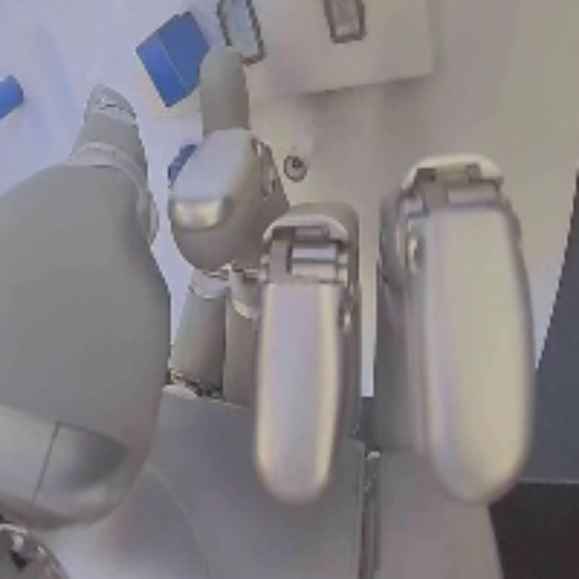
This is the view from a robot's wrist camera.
What's the extra depth of the spot at (94, 41) beyond the spot at (473, 94)? Answer: Depth difference is 28 millimetres.
For this image, determine the depth of the spot at (345, 41). Answer: 117 millimetres or so.
how far away is the spot at (351, 24) from the camera in this shot Answer: It's 112 millimetres away.
Please tell me the depth of the spot at (238, 4) as seen from the camera. Answer: Looks like 117 millimetres.
Is it more than 50 millimetres from the camera to the spot at (374, 50)? Write 1 for yes and 0 for no. Answer: 1
How much distance separates the camera from the spot at (473, 82)? Answer: Roughly 119 millimetres.
